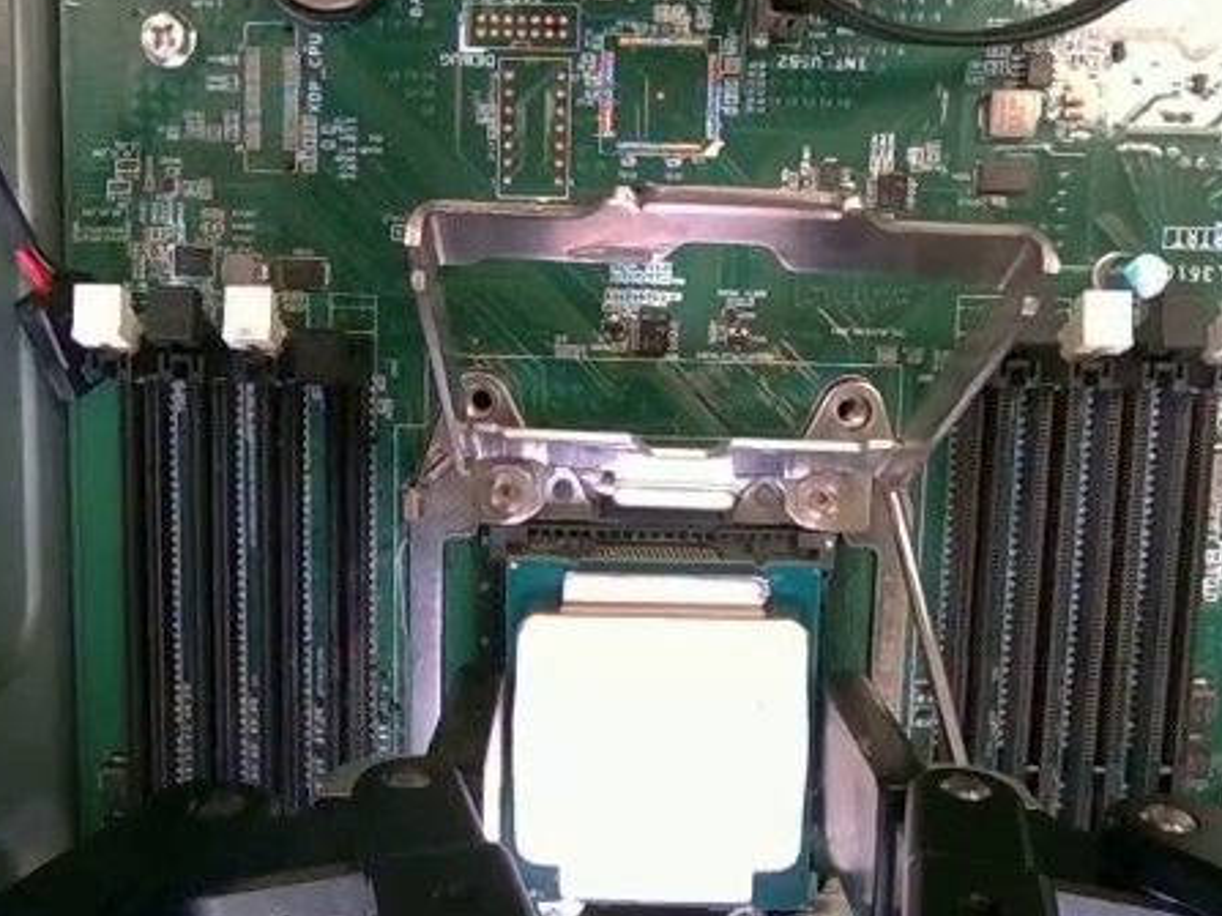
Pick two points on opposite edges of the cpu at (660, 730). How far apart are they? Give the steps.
Actual size ~ 4.7 cm
Opposite edges: (655, 904), (665, 562)
Apparent size = sqrt((665 - 655)**2 + (904 - 562)**2) = 342 px
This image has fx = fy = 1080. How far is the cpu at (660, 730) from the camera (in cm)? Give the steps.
Distance from the camera = focal length * actual size / apparent size = 1080 * 4.7 / 342 = 14.8 cm
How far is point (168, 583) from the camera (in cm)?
16.5
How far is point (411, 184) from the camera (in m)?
0.161
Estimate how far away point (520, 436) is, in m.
0.145
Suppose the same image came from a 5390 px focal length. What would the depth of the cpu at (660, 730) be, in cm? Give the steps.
Distance from the camera = focal length * actual size / apparent size = 5390 * 4.7 / 342 = 74.1 cm
